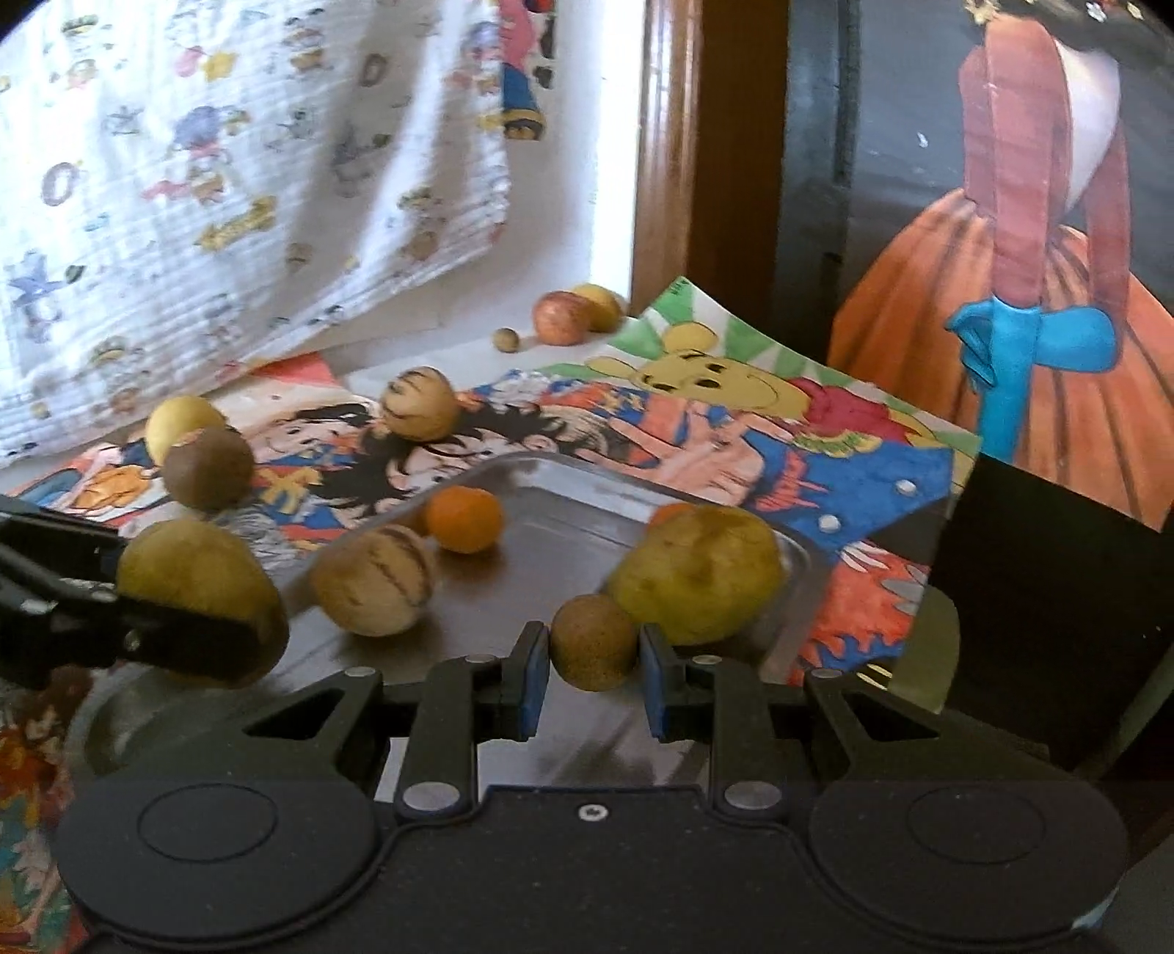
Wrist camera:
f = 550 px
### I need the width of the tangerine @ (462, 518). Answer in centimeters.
Roughly 3.8 cm.

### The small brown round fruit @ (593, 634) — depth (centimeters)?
It's about 13.6 cm away.

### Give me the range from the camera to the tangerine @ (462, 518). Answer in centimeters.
Roughly 25.1 cm.

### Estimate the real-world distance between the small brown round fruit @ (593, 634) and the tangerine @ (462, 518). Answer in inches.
5.2 in or so.

